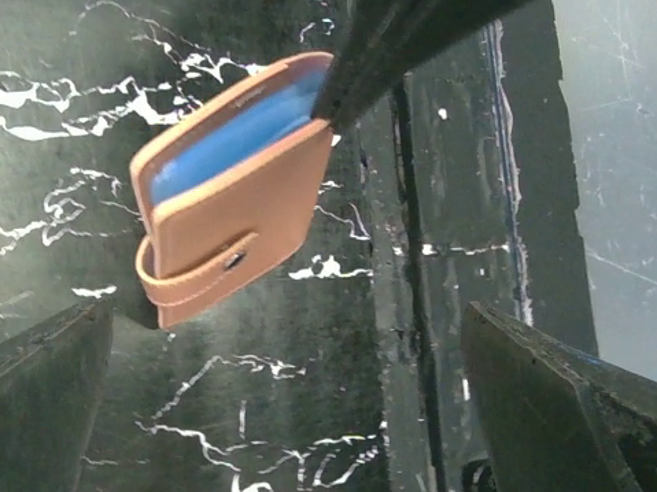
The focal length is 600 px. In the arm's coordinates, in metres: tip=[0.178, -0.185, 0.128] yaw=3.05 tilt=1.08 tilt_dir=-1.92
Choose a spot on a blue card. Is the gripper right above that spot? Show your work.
Blue card: pixel (236, 144)
Going straight down, the gripper lands at: (183, 322)
Offset right in the image ≈ -0.006 m, after correcting for the viewing angle (in raw pixels, the point is right of the landing spot)
Offset up in the image ≈ 0.050 m
Image right, in the arm's axes = (cos(yaw), sin(yaw)) = (cos(3.05), sin(3.05)) = (-0.996, 0.091)
Image up, in the arm's axes = (-sin(yaw), cos(yaw)) = (-0.091, -0.996)
Move = offset right × image right + offset up × image up = -0.006 × (-0.996, 0.091) + 0.050 × (-0.091, -0.996) = (0.001, -0.050) m
Goal = tip + move = (0.178, -0.185) + (0.001, -0.050) = (0.179, -0.235) m
Distance to move = √(0.001² + (-0.050)²) = 0.050 m
Lined up (within 0.02 m)? 0.050 ≥ 0.02, so no
